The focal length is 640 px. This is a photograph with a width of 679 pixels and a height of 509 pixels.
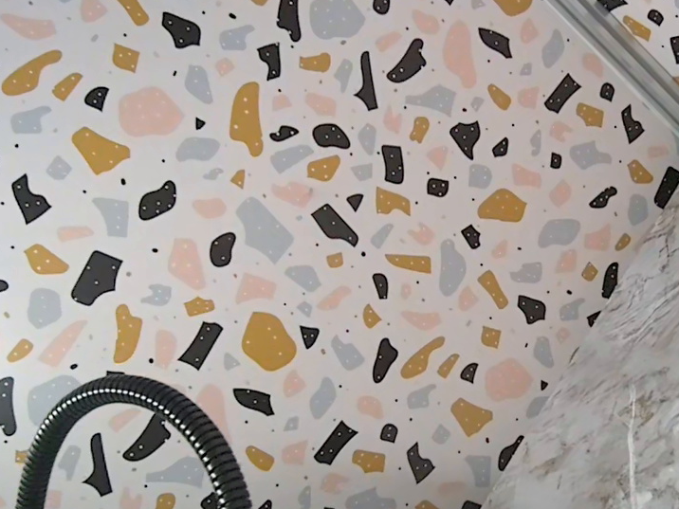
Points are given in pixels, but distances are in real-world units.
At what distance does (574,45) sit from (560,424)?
0.459 meters

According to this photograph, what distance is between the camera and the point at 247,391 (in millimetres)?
773

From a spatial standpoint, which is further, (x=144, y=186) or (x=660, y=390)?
(x=144, y=186)

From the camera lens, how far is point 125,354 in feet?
2.530

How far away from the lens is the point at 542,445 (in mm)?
661

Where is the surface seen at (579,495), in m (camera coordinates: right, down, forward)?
(0.221, 0.208, 0.541)

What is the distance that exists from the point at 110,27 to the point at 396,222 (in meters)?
0.357

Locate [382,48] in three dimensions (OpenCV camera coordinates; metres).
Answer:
(0.061, -0.228, 0.798)

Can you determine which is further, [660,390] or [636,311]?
[636,311]

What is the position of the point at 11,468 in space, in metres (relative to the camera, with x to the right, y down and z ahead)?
(-0.327, 0.214, 0.757)

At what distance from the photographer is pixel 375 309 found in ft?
2.573

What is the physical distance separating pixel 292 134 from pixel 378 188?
11.3 centimetres

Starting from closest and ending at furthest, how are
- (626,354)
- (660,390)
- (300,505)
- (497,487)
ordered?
(660,390) → (626,354) → (497,487) → (300,505)

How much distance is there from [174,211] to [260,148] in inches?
4.50

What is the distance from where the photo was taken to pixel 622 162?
80.5 cm

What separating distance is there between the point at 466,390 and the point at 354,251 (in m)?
0.212

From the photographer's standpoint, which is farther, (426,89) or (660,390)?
(426,89)

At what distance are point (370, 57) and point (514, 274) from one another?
0.989ft

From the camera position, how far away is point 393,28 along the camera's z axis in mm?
798

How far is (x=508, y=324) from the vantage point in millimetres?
789

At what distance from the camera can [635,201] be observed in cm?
80.5

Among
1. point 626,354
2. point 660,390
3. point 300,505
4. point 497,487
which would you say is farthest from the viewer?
point 300,505

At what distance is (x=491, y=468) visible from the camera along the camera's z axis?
778 mm
